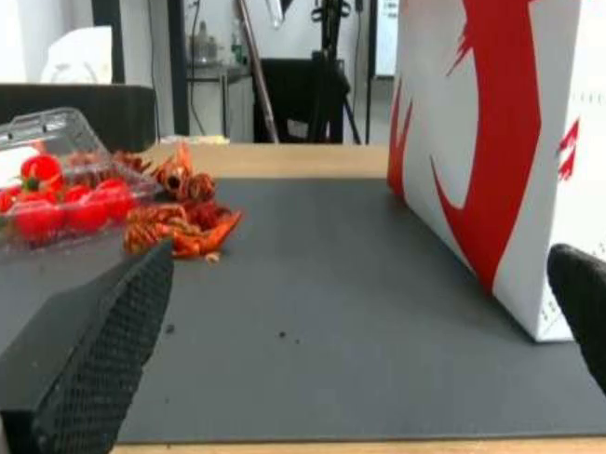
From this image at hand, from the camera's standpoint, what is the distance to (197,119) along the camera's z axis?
5.924 feet

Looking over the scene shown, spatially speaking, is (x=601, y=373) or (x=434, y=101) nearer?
(x=601, y=373)

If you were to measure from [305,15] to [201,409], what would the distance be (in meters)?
2.70

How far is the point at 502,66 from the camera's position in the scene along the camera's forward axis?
0.825 feet

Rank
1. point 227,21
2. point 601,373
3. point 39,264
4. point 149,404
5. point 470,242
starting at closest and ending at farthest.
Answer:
point 601,373 → point 149,404 → point 470,242 → point 39,264 → point 227,21

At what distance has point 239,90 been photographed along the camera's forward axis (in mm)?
2347

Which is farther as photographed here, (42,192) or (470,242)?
(42,192)

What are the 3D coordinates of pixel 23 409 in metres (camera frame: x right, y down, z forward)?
(-0.043, 0.021, 0.070)

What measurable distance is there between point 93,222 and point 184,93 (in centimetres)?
110.2

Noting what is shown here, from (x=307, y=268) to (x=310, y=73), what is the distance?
94.99 inches

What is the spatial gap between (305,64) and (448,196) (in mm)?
2412

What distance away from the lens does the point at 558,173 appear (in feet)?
0.70

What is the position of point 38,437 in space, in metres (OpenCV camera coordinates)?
(-0.041, 0.025, 0.070)

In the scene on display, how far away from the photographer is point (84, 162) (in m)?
0.48

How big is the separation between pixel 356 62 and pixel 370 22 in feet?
0.62

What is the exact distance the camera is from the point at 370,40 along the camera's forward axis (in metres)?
2.46

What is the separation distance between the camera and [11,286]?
306mm

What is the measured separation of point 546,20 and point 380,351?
0.488ft

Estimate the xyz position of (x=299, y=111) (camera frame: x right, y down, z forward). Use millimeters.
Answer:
(-21, -516, 2688)

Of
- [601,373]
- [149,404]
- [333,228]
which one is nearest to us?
[601,373]

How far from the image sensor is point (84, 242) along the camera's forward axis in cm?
37.3

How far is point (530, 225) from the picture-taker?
233mm

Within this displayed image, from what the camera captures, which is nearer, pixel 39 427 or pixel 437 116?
pixel 39 427
